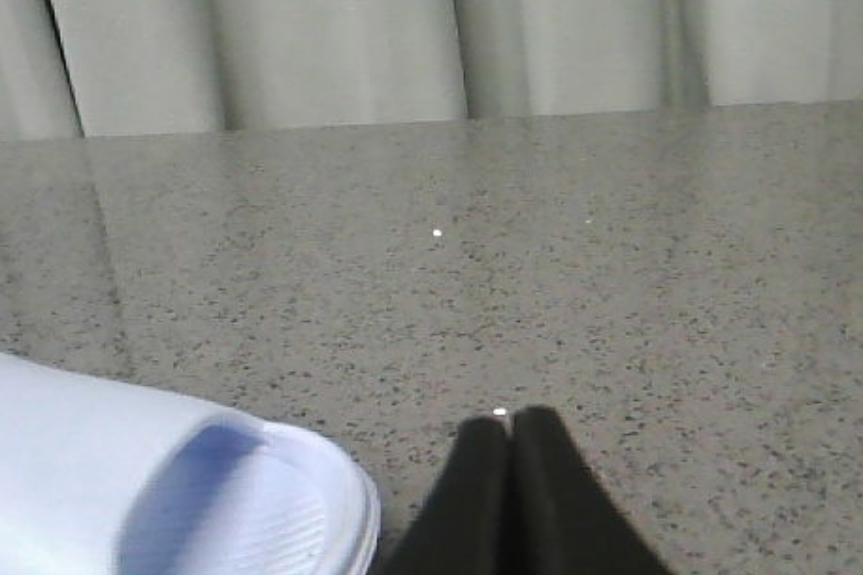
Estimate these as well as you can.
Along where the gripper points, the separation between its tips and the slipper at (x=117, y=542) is 5.8 cm.
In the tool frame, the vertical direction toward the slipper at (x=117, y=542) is down.
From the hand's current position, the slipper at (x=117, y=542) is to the left.
